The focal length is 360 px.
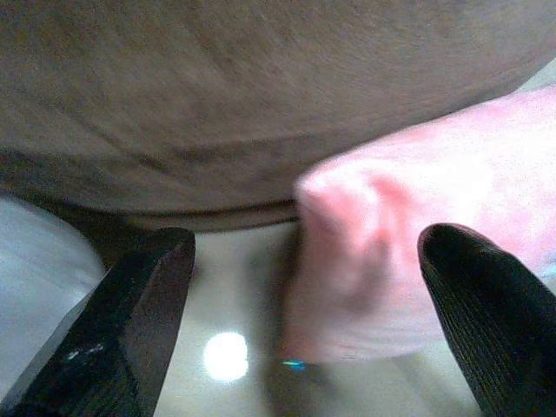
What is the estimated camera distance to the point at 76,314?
0.208 feet

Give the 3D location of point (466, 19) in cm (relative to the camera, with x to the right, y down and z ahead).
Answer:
(9.7, -9.8, 18.3)

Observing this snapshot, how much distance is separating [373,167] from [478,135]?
0.069 metres

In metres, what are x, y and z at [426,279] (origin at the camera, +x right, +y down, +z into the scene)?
(0.042, 0.020, 0.102)

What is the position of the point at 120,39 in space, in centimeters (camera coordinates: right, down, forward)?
(-7.0, -7.5, 15.6)

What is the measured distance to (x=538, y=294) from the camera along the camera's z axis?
6.5 centimetres

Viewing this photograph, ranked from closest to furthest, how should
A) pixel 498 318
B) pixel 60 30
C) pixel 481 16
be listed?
pixel 498 318, pixel 60 30, pixel 481 16

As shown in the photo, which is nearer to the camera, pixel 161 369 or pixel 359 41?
pixel 161 369

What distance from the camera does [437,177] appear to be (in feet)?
0.579

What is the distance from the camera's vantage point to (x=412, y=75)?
18.2 centimetres

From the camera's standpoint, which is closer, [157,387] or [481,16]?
[157,387]

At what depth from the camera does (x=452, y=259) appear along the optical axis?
0.086 meters

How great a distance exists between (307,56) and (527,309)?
0.141m

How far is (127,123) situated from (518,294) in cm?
16.4

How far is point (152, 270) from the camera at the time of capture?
0.234 ft

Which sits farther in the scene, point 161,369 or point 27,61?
point 27,61

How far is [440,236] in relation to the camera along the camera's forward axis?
94 mm

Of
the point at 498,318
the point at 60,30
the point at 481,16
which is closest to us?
the point at 498,318

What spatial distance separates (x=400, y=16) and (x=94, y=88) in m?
0.148

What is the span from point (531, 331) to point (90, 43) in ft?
0.600

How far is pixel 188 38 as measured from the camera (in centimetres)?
15.8

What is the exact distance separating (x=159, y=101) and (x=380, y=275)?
0.445 ft

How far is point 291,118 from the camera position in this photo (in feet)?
0.580
